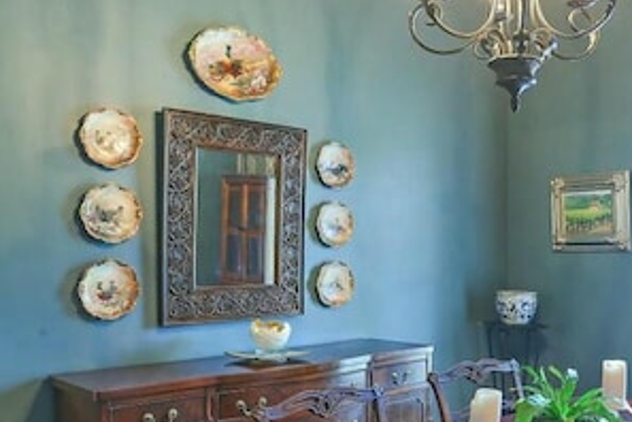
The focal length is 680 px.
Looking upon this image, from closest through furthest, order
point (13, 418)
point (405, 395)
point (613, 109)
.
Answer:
point (13, 418), point (405, 395), point (613, 109)

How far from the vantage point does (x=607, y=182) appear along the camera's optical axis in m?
3.81

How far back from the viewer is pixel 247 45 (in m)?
3.31

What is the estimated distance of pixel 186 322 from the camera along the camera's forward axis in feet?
9.97

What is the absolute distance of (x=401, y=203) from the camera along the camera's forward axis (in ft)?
12.8

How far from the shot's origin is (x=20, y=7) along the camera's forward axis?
2.81m

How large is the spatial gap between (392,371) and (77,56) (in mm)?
1840

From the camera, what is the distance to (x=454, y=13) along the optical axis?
4227 mm

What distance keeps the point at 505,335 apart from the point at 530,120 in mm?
1431

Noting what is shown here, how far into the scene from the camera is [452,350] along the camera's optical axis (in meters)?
4.10

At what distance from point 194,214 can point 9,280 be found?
725 mm

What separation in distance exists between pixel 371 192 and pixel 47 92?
1.62 metres

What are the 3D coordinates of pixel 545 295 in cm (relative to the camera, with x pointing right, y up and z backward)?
(148, -54, -415)

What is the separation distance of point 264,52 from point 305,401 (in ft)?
6.28

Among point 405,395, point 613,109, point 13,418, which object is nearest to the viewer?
point 13,418

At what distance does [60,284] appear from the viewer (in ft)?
9.23

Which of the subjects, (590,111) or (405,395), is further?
(590,111)

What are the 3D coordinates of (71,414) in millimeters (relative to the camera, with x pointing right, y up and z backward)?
(-858, -743, -2638)

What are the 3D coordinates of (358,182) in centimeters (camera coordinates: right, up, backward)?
(25, 15, -372)

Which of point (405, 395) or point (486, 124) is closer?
point (405, 395)

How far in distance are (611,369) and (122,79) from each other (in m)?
2.21

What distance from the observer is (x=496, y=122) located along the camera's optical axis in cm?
445

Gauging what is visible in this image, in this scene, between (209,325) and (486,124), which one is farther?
(486,124)
